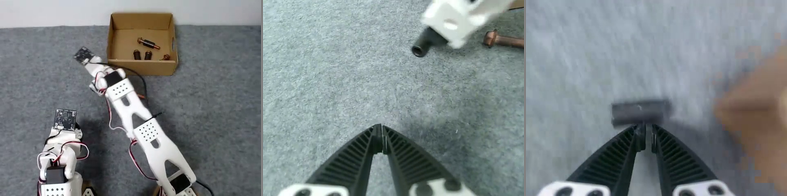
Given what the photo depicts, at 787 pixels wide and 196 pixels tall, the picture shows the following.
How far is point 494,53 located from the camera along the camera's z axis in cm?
16.8

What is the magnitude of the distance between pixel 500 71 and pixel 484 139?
6.3 cm

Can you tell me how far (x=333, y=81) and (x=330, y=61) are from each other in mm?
24

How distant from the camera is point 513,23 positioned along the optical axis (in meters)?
0.179

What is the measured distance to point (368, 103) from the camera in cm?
17.0

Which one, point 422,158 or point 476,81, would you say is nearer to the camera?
point 422,158

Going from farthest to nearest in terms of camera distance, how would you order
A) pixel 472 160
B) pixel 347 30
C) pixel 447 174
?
pixel 347 30 > pixel 472 160 > pixel 447 174

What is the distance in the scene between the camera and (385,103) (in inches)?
6.56

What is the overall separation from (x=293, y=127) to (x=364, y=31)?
120 mm

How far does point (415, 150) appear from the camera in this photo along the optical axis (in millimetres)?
102

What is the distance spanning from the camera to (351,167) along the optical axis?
0.299ft

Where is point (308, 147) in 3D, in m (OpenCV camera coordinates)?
(-0.072, 0.045, 0.165)

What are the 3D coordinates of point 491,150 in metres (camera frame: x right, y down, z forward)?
(0.077, 0.041, 0.142)

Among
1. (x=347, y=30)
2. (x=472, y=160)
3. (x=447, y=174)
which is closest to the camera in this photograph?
(x=447, y=174)

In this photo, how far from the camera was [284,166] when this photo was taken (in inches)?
6.34

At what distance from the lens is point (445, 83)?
0.521 ft

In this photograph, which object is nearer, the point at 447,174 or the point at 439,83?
the point at 447,174

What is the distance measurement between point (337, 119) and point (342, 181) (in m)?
0.095

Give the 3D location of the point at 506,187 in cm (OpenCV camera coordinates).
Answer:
(8.4, 6.6, 13.4)

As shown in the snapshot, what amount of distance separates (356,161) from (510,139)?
0.398 ft

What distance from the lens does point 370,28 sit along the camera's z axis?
0.200m

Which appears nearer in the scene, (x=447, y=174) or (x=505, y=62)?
(x=447, y=174)

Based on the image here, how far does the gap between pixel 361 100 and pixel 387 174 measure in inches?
2.68
